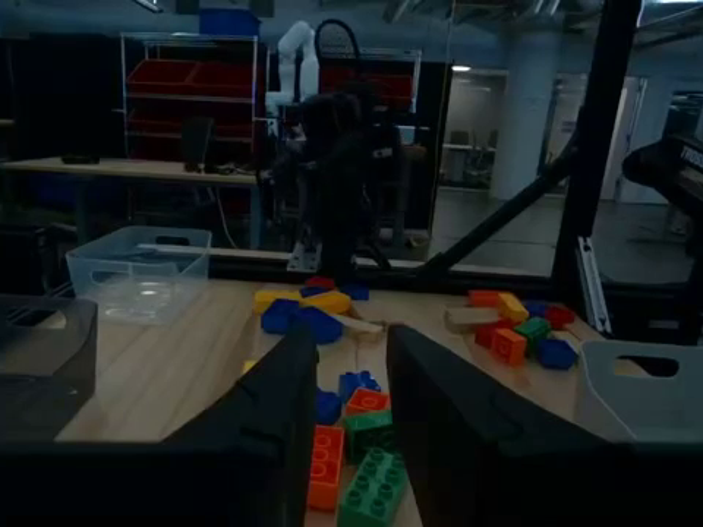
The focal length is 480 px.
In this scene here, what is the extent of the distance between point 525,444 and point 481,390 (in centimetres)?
1.6

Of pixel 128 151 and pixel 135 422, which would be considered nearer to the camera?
pixel 135 422

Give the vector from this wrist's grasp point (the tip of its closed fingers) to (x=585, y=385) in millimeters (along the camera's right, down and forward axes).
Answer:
(193, 82, 299)

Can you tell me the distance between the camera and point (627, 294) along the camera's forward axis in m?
0.800

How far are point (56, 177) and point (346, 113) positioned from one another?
3348 mm

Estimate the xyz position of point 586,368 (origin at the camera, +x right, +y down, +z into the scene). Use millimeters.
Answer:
(197, 89, 414)

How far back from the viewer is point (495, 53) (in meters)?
4.037

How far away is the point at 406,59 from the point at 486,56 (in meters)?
1.040

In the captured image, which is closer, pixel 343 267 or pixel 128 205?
pixel 343 267

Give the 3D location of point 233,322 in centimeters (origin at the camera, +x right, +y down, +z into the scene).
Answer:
(-15.4, 7.7, 60.7)

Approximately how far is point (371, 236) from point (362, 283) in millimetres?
77

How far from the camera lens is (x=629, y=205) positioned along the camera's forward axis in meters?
4.220

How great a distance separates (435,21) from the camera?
12.413 feet

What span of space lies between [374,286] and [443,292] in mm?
111

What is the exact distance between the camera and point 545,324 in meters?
0.604

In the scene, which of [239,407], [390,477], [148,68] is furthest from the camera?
[148,68]

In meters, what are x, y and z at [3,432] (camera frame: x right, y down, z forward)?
(-0.228, 0.111, 0.289)

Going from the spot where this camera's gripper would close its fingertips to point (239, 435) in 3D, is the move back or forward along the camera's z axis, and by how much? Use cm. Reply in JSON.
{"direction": "back", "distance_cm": 5.2}

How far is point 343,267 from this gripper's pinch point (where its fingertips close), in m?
0.648

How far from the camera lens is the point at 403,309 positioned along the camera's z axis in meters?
0.695

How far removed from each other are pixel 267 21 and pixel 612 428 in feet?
11.349

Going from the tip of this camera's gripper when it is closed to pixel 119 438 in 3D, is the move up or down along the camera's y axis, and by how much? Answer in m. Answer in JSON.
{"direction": "down", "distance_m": 0.123}

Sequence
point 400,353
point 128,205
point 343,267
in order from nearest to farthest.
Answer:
point 400,353 → point 343,267 → point 128,205

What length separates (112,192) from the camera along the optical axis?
3.361 m

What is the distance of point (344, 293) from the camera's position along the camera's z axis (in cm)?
70.1

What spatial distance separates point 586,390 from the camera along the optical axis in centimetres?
40.5

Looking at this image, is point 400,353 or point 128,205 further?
point 128,205
